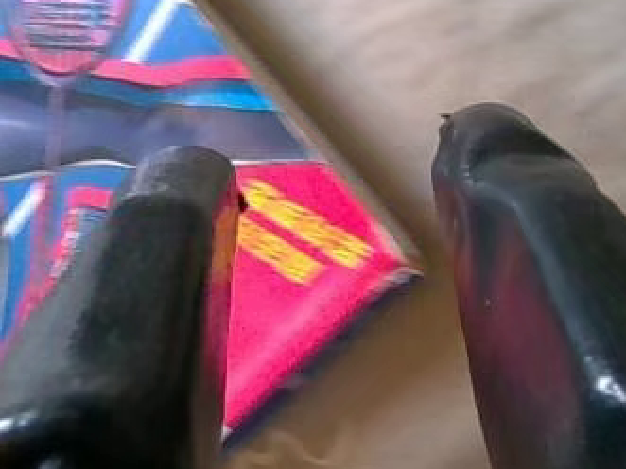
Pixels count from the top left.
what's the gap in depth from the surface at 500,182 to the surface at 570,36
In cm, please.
6.7 cm
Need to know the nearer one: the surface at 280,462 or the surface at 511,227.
the surface at 511,227
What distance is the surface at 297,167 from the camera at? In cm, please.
14.8 cm
